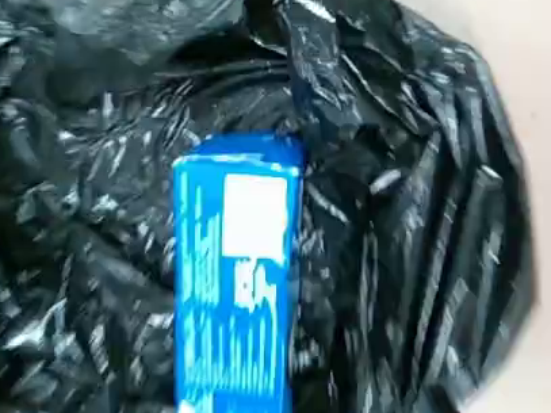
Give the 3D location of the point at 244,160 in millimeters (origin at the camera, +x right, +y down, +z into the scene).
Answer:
(-13, -19, 224)

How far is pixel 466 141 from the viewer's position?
0.233m

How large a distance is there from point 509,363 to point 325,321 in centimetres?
10.9

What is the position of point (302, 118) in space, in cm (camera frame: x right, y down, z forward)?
(1.3, -4.1, 24.9)

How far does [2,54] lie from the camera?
293 mm

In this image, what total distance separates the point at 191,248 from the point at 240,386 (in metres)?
0.076

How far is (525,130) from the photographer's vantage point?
26.0cm

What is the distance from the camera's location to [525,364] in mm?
289

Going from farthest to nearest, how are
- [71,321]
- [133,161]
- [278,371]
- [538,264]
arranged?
1. [71,321]
2. [133,161]
3. [538,264]
4. [278,371]

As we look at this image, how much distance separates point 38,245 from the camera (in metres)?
0.323

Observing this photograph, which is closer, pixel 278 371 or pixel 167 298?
pixel 278 371

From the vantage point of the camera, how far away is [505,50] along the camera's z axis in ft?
0.831

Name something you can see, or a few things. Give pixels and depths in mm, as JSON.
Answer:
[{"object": "blue pack", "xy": [241, 312], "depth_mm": 241}]

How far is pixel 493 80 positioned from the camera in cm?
25.7

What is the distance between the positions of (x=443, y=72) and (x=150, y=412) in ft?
0.851

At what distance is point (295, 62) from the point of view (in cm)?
22.5

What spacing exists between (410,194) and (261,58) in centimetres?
10.1

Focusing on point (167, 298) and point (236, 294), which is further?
point (167, 298)
